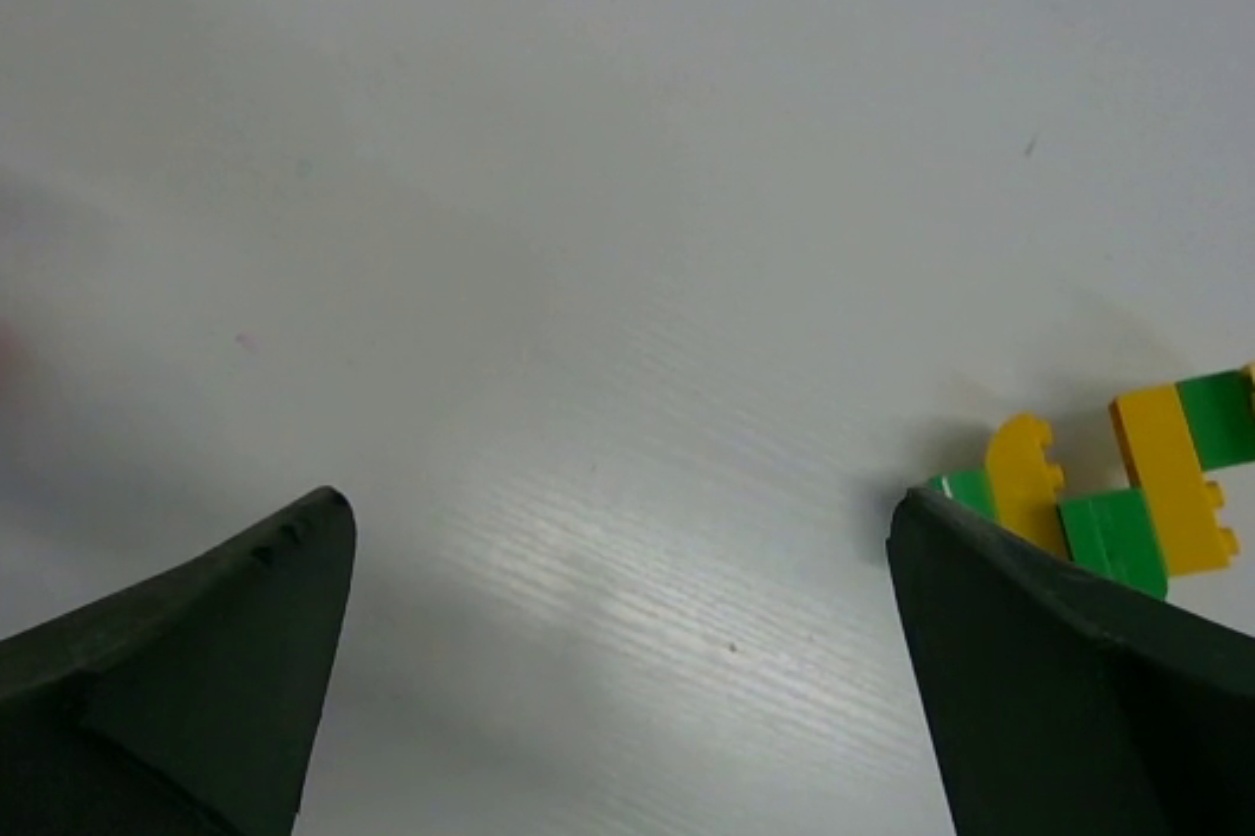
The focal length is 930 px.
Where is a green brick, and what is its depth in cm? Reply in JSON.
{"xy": [1218, 403], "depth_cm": 30.8}
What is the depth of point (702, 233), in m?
0.359
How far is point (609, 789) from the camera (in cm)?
30.5
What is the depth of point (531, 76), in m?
0.363
